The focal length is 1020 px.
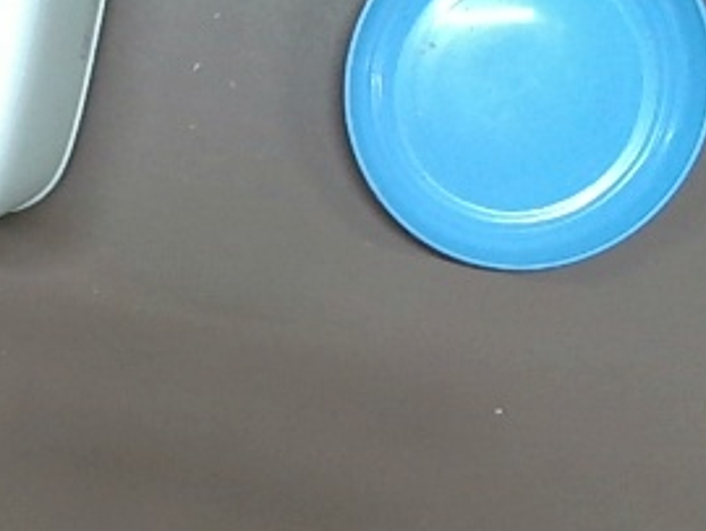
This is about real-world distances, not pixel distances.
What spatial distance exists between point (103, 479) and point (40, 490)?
4.0 cm

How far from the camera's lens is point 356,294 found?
1.979 ft

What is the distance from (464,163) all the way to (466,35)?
0.230ft

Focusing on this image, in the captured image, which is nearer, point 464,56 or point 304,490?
point 464,56

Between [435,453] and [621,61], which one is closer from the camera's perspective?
[621,61]

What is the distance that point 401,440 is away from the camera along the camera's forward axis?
62.3 centimetres

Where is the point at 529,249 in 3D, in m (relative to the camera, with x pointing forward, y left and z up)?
(0.590, -0.097, 0.008)

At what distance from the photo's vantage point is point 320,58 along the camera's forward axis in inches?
22.67

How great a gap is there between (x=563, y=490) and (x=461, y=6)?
29.5cm

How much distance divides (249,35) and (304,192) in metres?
0.094

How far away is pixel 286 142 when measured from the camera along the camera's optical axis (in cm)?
58.3

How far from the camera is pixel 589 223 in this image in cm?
59.2

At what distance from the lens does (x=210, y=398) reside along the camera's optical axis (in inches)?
23.88

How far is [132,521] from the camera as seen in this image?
61.7 cm

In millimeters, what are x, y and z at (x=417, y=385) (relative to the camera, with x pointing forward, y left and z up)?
(617, -37, -72)

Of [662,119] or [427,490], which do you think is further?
[427,490]

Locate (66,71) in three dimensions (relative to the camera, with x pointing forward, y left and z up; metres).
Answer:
(0.488, 0.141, 0.096)

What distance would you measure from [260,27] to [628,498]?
1.180ft

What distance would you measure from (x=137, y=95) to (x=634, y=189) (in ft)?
0.928

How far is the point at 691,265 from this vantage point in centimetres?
62.0

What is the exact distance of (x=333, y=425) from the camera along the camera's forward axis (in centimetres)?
61.7
